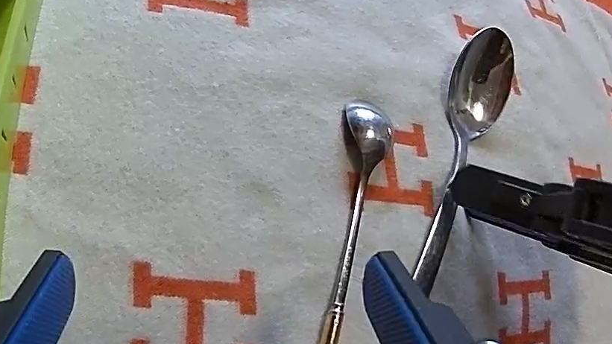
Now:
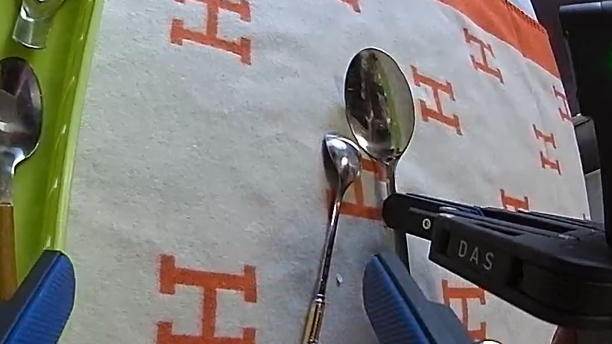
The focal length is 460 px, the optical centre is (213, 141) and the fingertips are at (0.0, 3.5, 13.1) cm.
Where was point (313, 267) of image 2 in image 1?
[330, 268]
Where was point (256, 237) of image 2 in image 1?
[254, 236]
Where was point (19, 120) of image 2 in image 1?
out of view
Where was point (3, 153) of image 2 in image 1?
out of view
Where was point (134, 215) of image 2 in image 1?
[101, 216]
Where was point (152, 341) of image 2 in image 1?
out of view
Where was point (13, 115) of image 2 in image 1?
out of view
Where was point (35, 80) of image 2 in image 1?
out of view
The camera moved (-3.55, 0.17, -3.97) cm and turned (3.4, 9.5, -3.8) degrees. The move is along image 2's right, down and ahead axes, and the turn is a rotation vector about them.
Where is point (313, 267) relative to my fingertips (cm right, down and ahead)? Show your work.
In image 1: (330, 268)
Lens distortion: small
With the camera's turn undone = (330, 268) rotated by (-3.4, -9.5, 3.8) degrees = (243, 299)
Shift in x = 243 - 313 = -70 px
Pixels from centre = 243 - 213 = 30 px
Depth = (focal length * move right - pixels from centre * move ahead) / shift = (460 * (-3.55) - 30 * (-3.97)) / (-70) = (-1633 - (-119.1)) / (-70) = -1513.9 / (-70) = 21.6 cm
Right of the camera ≈ 4.9 cm
Down from the camera ≈ 6.2 cm
From the fingertips = (right, down, depth) - fingertips = (4.9, 6.2, 21.6) - (0.0, 3.5, 13.1) = (4.9, 2.7, 8.5) cm
Between the fingers? no
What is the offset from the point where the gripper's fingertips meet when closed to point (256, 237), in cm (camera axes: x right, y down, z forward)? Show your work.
In image 1: (254, 236)
Lens distortion: small
With the camera's turn undone = (254, 236) rotated by (-3.4, -9.5, 3.8) degrees = (170, 265)
Shift in x = 170 - 256 = -86 px
Pixels from centre = 170 - 213 = -43 px
Depth = (focal length * move right - pixels from centre * move ahead) / shift = (460 * (-3.55) - (-43) * (-3.97)) / (-86) = (-1633 - 170.71) / (-86) = -1803.71 / (-86) = 21.0 cm
Right of the camera = (x - centre x) * depth / focal length = (256 - 213) * 21.0 / 460 = 2.0 cm
Down from the camera = (y - centre y) * depth / focal length = (237 - 141) * 21.0 / 460 = 4.4 cm
From the fingertips = (right, down, depth) - fingertips = (2.0, 4.4, 21.0) - (0.0, 3.5, 13.1) = (2.0, 0.9, 7.9) cm
Between the fingers? no
